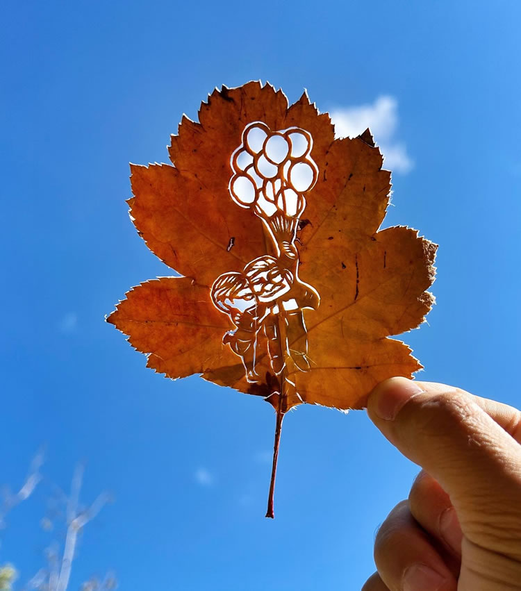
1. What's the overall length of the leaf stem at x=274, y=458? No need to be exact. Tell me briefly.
The real-world length of the leaf stem at x=274, y=458 comes to approximately 3 cm.
